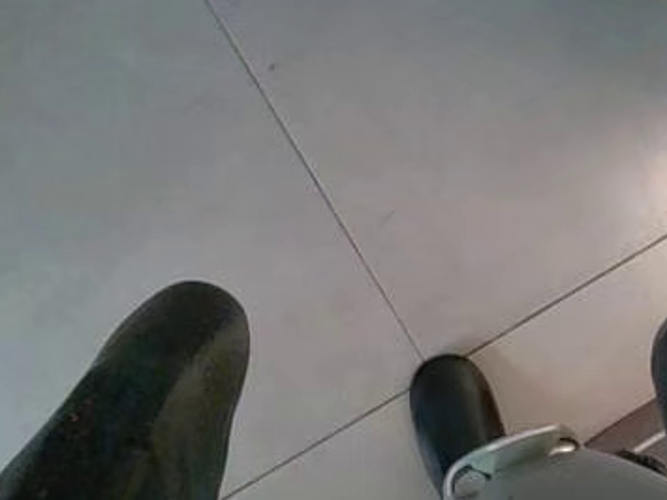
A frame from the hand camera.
| more remote of the spot at pixel (213, 440) and the spot at pixel (61, 166) | The spot at pixel (61, 166). |
| depth of the spot at pixel (239, 234) | 65 centimeters. |
| Distance (the spot at pixel (359, 288), the floor tiles near (76, 93)) | 29 centimeters. |
| dist the spot at pixel (61, 166) to the spot at pixel (239, 21) | 19 centimeters. |
| estimated depth of the floor tiles near (76, 93) | 67 centimeters. |
| nearer of the spot at pixel (359, 288) and the spot at pixel (196, 380) | The spot at pixel (196, 380). |
